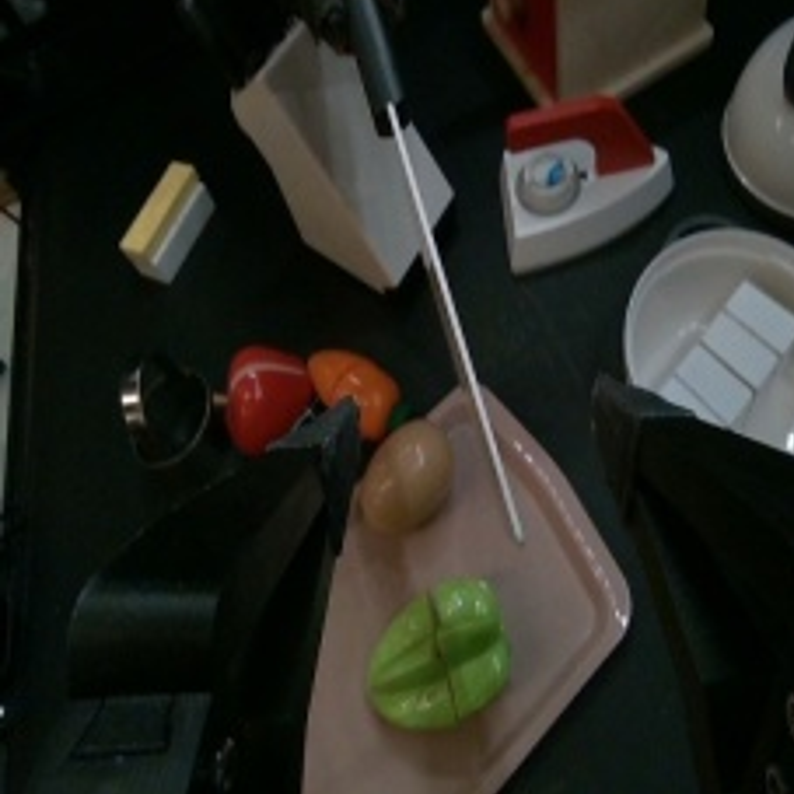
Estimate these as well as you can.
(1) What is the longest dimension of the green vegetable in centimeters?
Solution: 7.2 cm
